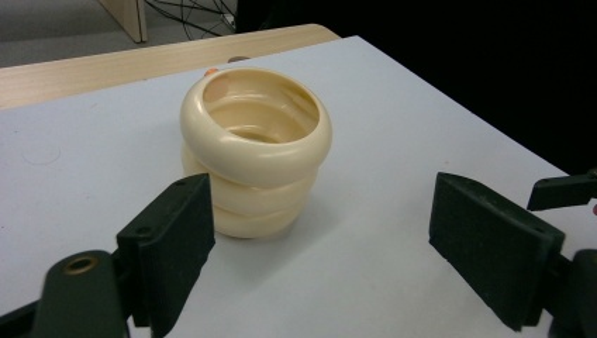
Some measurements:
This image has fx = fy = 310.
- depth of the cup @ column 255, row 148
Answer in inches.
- About 7.0 in from the camera.
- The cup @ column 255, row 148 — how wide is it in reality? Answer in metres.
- Around 0.100 m, I'd say.
